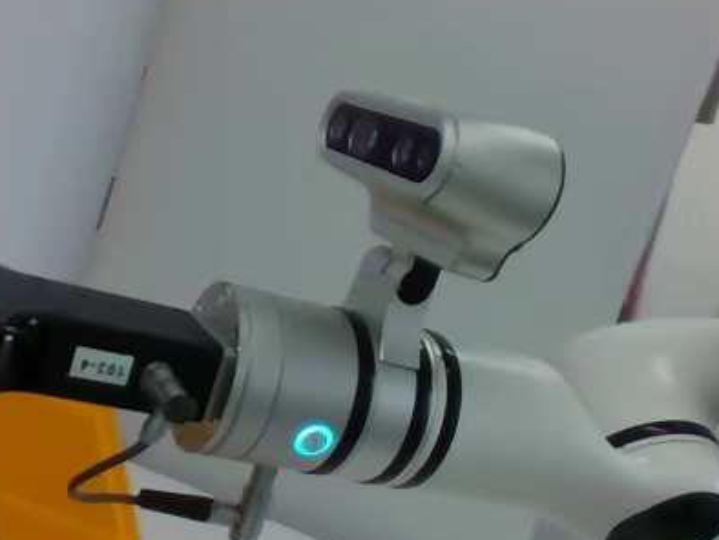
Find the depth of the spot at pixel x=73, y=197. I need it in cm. The depth of the spot at pixel x=73, y=197 is 83.3 centimeters.
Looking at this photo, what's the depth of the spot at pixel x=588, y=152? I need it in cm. The estimated depth of the spot at pixel x=588, y=152 from the camera is 81.6 centimeters.
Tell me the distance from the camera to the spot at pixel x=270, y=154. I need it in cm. The range from the camera to the spot at pixel x=270, y=154 is 86.7 centimeters.
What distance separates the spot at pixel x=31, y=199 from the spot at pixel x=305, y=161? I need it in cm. The spot at pixel x=305, y=161 lies at a distance from the spot at pixel x=31, y=199 of about 21.1 centimeters.
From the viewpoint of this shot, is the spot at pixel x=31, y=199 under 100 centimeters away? yes
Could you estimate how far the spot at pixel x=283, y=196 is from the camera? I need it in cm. The picture puts the spot at pixel x=283, y=196 at a depth of 86.3 centimeters.
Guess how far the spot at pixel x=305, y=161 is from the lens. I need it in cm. The spot at pixel x=305, y=161 lies at roughly 86.1 centimeters from the camera.
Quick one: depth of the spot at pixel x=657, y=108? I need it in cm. In this image, the depth of the spot at pixel x=657, y=108 is roughly 80.9 centimeters.
